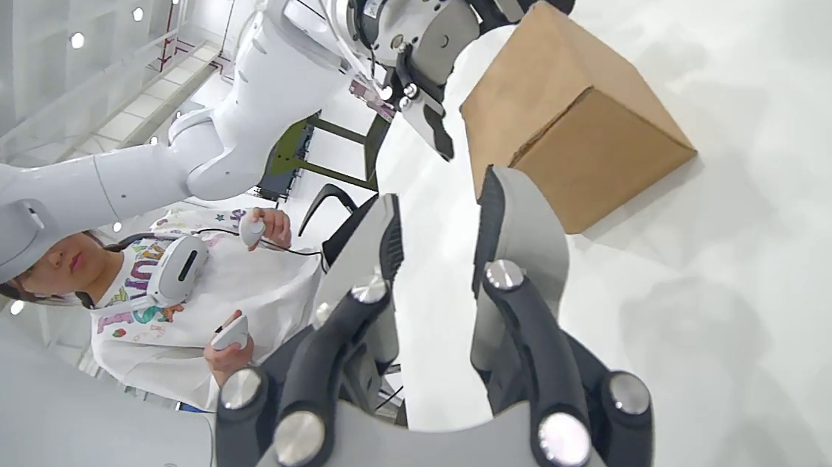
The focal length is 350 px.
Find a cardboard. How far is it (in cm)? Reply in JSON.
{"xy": [560, 109], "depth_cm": 15.0}
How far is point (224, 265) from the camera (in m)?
0.776
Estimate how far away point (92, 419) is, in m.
0.304
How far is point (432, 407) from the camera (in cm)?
32.3
